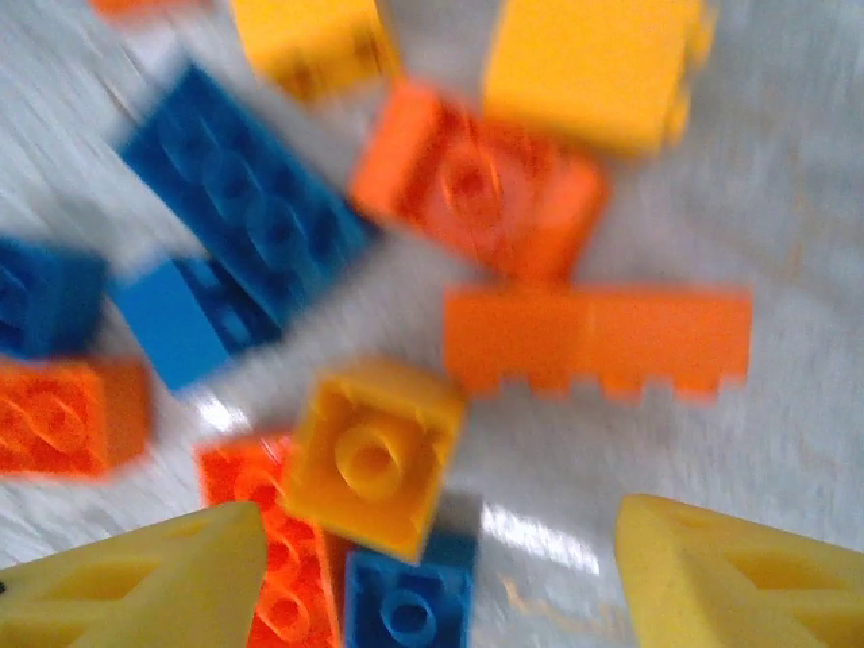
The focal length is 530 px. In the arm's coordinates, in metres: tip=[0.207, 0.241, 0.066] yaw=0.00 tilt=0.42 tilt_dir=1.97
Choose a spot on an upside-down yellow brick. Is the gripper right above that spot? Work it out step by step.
Upside-down yellow brick: pixel (371, 458)
Going straight down, the gripper lands at: (472, 438)
Error right in the image ≈ -0.019 m
Error up in the image ≈ 0.005 m, ignoring height (the point only appears below the landing spot because of the viewpoint)
Image right, in the arm's axes = (cos(yaw), sin(yaw)) = (cos(0.00), sin(0.00)) = (1.000, 0.000)
Image up, in the arm's axes = (-sin(yaw), cos(yaw)) = (0.000, 1.000)
Move = error right × image right + error up × image up = -0.019 × (1.000, 0.000) + 0.005 × (0.000, 1.000) = (-0.019, 0.005) m
Target = tip + move = (0.207, 0.241) + (-0.019, 0.005) = (0.188, 0.246) m
Length of the move = √((-0.019)² + 0.005²) = 0.01965 m
Lined up (within 0.02 m)? 0.01965 < 0.02, so yes
